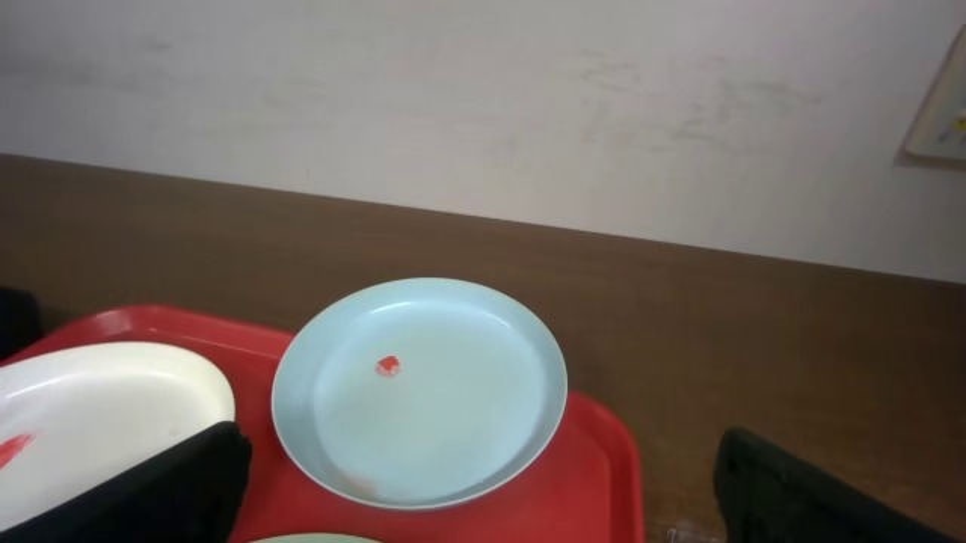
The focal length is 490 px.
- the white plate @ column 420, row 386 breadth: 18 centimetres.
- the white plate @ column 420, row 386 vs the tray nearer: The tray.
